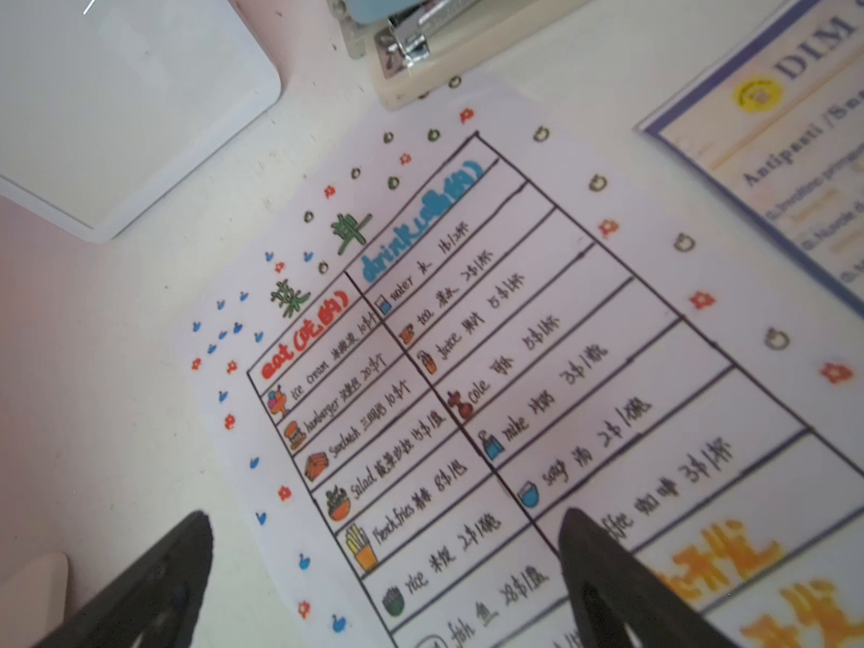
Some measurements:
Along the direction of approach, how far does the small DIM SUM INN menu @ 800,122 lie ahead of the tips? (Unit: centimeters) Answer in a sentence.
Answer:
The approach-axis offset between the TCP and the small DIM SUM INN menu @ 800,122 is 7.2 cm.
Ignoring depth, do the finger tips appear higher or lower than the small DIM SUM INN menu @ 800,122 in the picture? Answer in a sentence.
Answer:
In the picture, the finger tips appear lower than the small DIM SUM INN menu @ 800,122.
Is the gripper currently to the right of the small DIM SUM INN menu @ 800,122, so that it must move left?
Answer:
Nope.
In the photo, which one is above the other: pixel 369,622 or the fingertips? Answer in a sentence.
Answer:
In the photo, the fingertips are above pixel 369,622.
